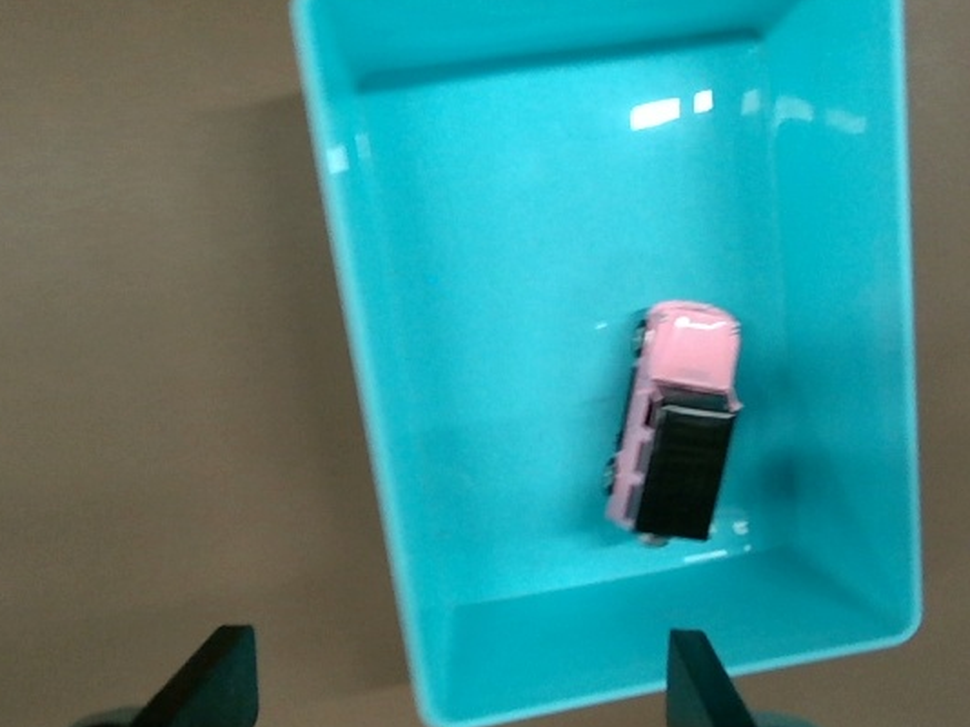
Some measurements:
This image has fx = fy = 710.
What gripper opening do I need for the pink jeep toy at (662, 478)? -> Probably around 51mm.
